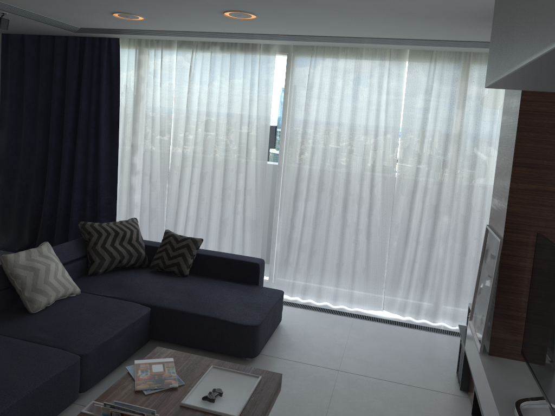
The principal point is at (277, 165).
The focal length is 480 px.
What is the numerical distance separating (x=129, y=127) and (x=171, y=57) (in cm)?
93

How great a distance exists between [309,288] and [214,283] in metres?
1.10

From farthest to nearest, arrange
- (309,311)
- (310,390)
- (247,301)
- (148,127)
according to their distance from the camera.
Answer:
(148,127)
(309,311)
(247,301)
(310,390)

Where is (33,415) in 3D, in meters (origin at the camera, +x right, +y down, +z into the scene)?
(-1.27, 1.30, 2.50)

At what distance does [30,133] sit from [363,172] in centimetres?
386

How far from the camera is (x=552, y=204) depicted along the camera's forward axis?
2717mm

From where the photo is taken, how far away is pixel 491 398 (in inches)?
95.1

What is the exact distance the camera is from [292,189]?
487 cm

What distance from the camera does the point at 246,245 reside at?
5044 mm

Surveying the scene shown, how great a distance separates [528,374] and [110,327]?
2.59 metres

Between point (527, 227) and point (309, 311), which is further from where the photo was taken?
point (309, 311)

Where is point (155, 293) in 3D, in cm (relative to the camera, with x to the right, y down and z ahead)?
(-98, 104, 387)

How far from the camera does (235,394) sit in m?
2.50

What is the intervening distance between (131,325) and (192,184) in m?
2.02

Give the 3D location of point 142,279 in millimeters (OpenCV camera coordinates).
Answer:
(-1163, 985, 4118)

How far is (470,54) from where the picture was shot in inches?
170

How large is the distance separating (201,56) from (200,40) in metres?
0.24

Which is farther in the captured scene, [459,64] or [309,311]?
[309,311]

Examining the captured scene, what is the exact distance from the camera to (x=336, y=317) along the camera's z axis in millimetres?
4530

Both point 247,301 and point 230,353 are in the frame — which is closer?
point 230,353

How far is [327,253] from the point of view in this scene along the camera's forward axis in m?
4.77

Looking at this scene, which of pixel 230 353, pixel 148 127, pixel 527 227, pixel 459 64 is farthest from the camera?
pixel 148 127

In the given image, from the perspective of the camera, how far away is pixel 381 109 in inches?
179
